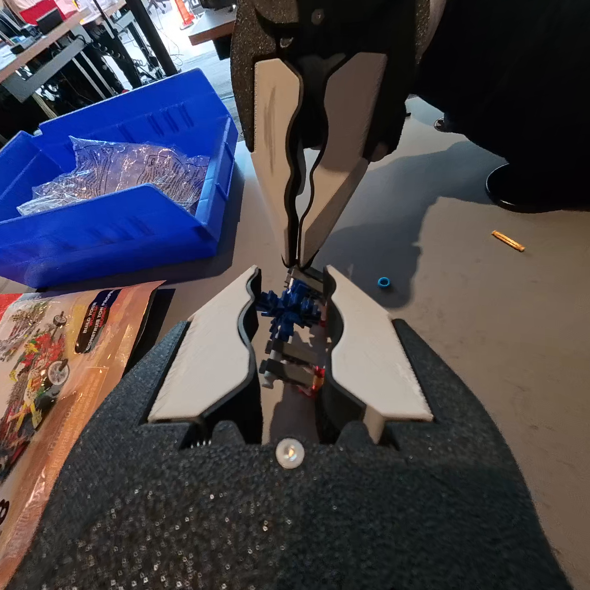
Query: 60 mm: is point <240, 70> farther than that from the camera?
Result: yep
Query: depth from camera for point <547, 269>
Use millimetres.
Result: 185 mm
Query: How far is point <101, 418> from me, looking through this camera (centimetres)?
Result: 6.1 cm
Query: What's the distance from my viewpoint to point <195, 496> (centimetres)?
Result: 4.5 cm
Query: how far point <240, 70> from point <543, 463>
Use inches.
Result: 10.4 in
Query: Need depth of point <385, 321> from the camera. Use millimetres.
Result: 93 mm
